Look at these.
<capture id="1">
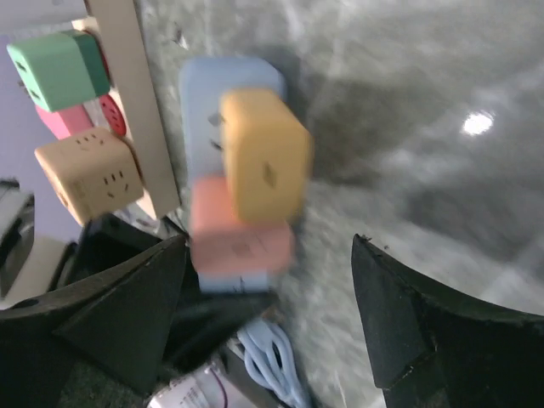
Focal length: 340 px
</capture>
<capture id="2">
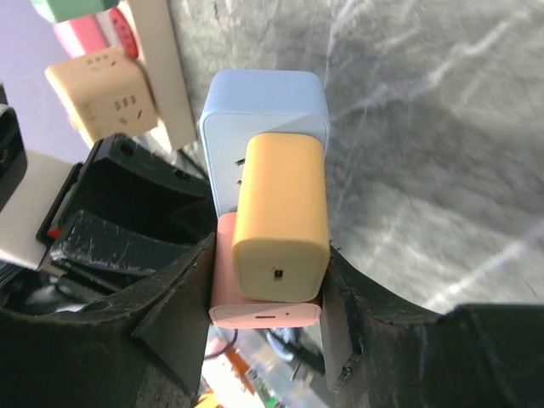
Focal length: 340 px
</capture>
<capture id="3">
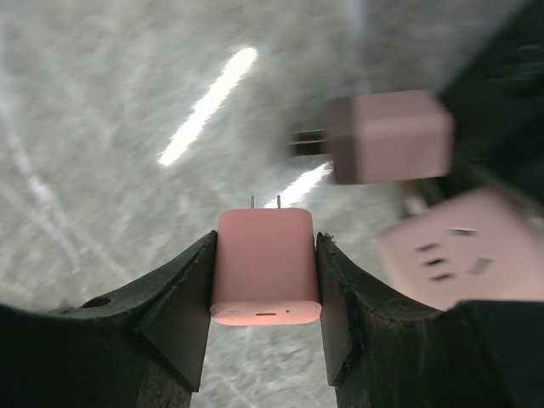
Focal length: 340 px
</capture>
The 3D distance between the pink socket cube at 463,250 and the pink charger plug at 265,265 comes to 3.1in.
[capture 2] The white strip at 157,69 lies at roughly 10.0in from the camera.
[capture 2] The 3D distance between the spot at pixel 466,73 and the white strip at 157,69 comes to 8.7in.
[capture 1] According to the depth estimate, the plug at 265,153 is 4.5in from the camera.
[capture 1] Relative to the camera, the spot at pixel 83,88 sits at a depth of 8.6in.
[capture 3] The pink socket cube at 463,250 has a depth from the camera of 5.2in.
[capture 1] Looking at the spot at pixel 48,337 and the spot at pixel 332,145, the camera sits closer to the spot at pixel 48,337.
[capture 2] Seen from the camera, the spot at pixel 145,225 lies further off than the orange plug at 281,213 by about 3.7in.
